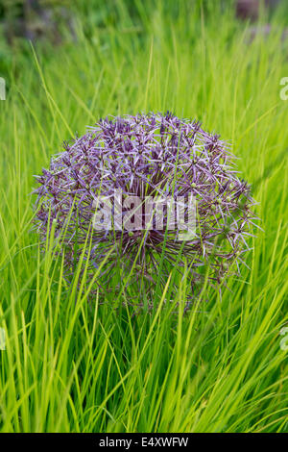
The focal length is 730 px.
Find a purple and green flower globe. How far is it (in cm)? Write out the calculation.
Position in the image: (136, 228)
Endpoints: (38, 188), (252, 222)
Span in the image = sqrt((252 - 38)**2 + (222 - 188)**2) = 217 px
Real span ~ 17.5 cm
Depth = focal length * real span / span in the image = 730 * 17.5 / 217 = 58.9 cm
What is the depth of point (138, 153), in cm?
57.2
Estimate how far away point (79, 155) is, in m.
0.59
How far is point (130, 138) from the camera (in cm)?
58.3
